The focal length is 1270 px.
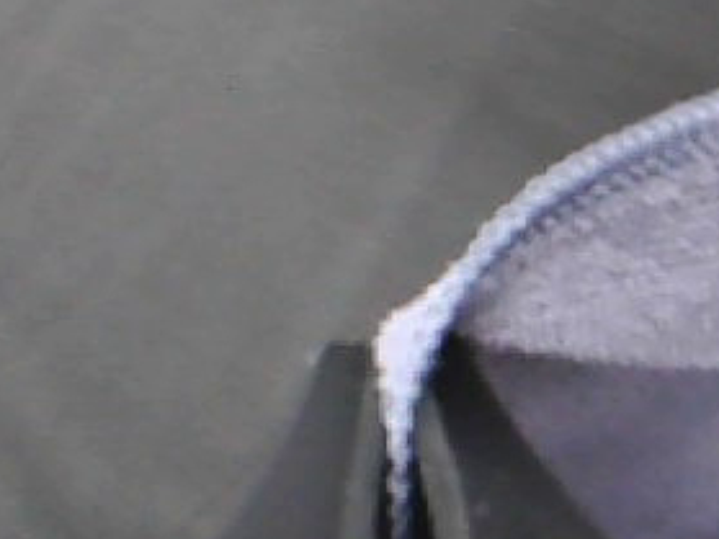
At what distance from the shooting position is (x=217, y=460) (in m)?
0.580

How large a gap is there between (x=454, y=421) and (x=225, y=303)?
1.634 ft

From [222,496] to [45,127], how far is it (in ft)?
0.786

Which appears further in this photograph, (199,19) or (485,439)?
(199,19)

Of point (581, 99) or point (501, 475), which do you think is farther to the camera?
point (581, 99)

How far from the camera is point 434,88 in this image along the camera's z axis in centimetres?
56.5

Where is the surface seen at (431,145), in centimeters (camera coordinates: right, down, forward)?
(3.2, -5.5, 56.2)

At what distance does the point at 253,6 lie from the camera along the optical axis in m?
0.627

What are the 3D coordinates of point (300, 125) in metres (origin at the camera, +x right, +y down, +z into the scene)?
(-0.028, -0.067, 0.593)

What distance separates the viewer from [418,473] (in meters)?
0.098

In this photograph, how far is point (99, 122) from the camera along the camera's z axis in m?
0.664

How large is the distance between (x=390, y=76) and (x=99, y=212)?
0.174m

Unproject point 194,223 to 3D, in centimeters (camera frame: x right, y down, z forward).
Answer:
(-7.9, -2.2, 61.3)

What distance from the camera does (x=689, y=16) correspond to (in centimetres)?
51.3

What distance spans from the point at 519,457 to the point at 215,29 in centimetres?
56.3

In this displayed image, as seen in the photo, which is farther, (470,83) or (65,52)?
(65,52)

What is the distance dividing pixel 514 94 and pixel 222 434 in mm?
198

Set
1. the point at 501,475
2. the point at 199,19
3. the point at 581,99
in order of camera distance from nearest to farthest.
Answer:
the point at 501,475 → the point at 581,99 → the point at 199,19

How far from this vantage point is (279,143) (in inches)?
23.51

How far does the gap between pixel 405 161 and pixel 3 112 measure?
0.265 meters

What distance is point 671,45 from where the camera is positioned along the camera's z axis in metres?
0.515

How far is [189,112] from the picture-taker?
24.87 inches

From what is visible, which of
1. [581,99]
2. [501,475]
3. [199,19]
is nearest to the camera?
[501,475]
